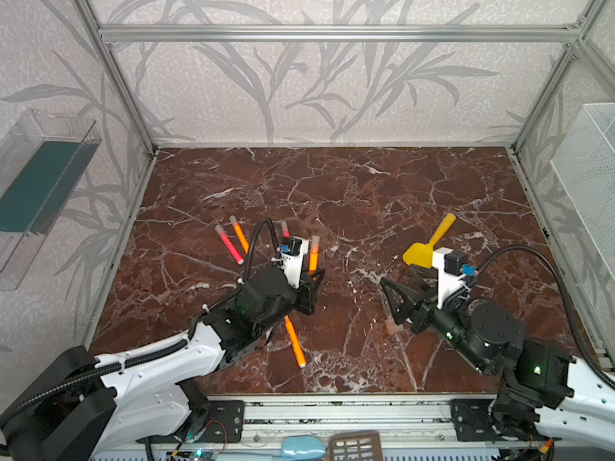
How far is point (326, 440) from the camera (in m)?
0.734
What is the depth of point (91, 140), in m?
0.773
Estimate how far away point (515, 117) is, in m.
1.201
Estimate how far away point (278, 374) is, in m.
0.815
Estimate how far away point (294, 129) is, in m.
1.237
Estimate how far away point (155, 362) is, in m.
0.499
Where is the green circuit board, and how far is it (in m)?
(197, 460), 0.721 m
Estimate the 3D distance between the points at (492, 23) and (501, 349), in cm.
79.0
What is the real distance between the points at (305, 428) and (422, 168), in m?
0.760
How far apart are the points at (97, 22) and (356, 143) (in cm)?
78.0
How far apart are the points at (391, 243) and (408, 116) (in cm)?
41.8
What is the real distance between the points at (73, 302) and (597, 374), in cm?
102.0
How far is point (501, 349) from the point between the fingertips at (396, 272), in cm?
21.7
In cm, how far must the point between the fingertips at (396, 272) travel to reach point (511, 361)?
23.0
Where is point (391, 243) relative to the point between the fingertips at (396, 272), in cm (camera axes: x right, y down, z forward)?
5.0, -0.2, 30.6
